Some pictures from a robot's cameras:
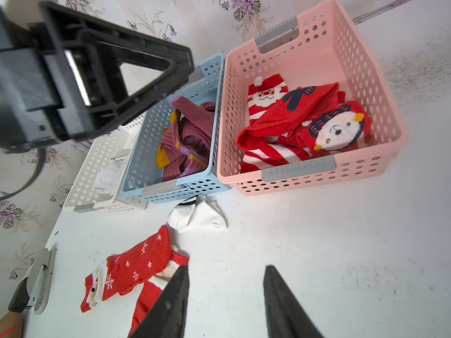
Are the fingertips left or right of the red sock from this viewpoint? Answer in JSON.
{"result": "right"}

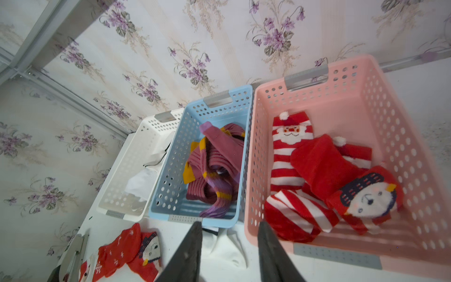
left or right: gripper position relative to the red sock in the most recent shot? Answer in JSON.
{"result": "left"}

